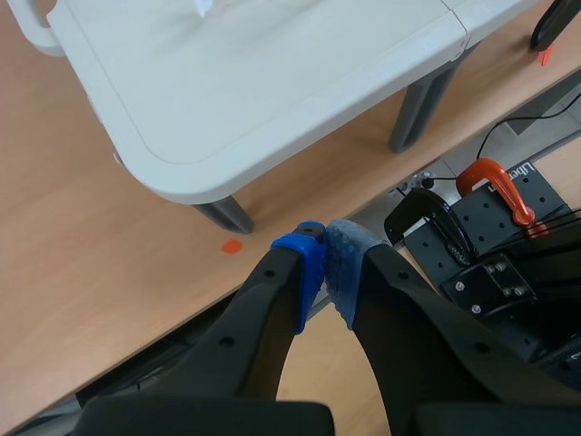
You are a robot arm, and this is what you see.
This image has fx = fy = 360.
Query: Please compute the straight-line distance between the orange clamp at pixel [499, 187] and pixel [192, 87]. I need it in centimetres. Leave out the unit.
Result: 36.8
Query: Please compute the straight-line distance between pixel [536, 215] and pixel [393, 233]. I need it in centimetres. Leave out the unit.
Result: 18.8
Query: Please compute the straight-line distance between pixel [525, 232] and pixel [397, 343]. I need it in centimetres. Leave out the unit.
Result: 41.9
